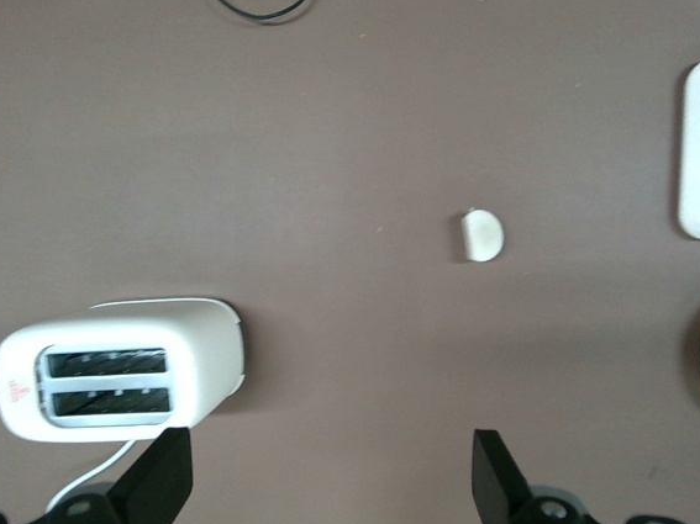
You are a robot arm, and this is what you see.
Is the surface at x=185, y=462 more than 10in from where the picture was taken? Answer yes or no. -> no
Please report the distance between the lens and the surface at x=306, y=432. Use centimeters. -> 63.6cm
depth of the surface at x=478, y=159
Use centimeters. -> 60.8cm
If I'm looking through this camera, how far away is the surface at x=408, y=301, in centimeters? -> 62.1cm
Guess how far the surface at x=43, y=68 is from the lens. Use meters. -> 0.645m
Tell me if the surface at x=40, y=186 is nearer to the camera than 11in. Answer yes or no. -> no
